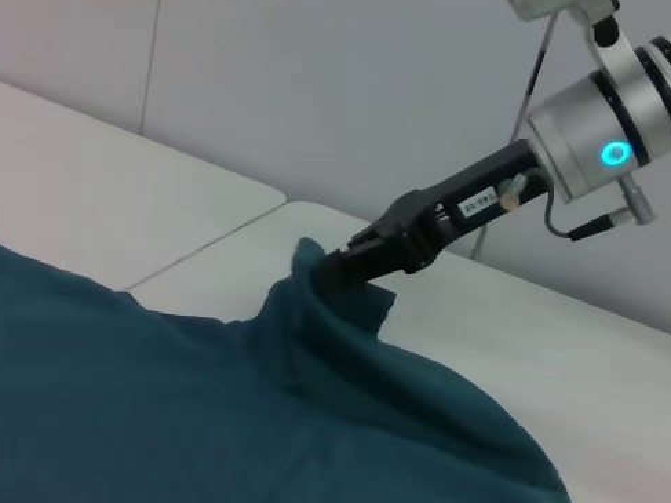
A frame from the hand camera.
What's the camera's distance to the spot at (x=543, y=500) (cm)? The spot at (x=543, y=500) sits about 47.3cm away.
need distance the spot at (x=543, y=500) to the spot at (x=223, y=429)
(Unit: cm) ~18.2cm
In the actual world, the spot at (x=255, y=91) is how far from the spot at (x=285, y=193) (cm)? Straight line: 10.8cm.
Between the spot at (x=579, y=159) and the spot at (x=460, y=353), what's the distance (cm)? Looks like 23.1cm.
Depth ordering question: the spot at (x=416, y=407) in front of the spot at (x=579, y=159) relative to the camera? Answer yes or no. no
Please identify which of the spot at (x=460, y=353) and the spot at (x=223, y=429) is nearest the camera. Closer: the spot at (x=223, y=429)
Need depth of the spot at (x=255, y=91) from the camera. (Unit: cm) Somewhere near 84.2cm.
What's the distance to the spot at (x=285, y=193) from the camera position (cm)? I'd say 86.5cm.
